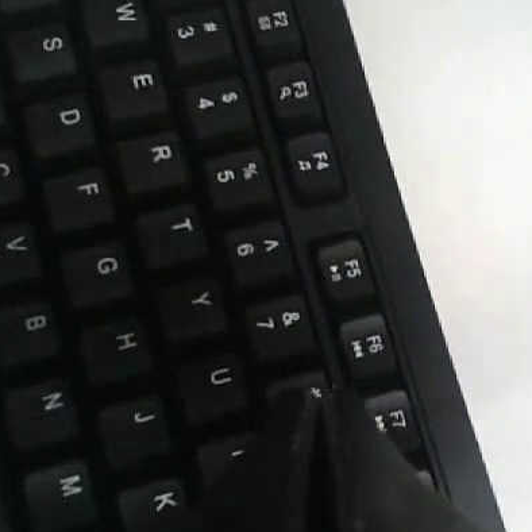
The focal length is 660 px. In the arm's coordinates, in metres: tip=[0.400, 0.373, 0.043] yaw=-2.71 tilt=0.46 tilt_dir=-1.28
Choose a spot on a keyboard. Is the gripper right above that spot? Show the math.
Keyboard: pixel (146, 231)
Going straight down, the gripper lands at: (304, 445)
Error right in the picture ~ -0.038 m
Error up in the picture ~ 0.048 m
Picture right, in the arm's axes = (cos(yaw), sin(yaw)) = (cos(-2.71), sin(-2.71)) = (-0.908, -0.418)
Picture up, in the arm's axes = (-sin(yaw), cos(yaw)) = (0.418, -0.908)
Move = error right * picture right + error up * picture up = -0.038 * (-0.908, -0.418) + 0.048 * (0.418, -0.908) = (0.055, -0.028) m
New position = tip + move = (0.400, 0.373) + (0.055, -0.028) = (0.455, 0.345) m
Length of the move = sqrt(0.055**2 + (-0.028)**2) = 0.062 m
Lined up (within 0.02 m)? 0.062 >= 0.02, so no
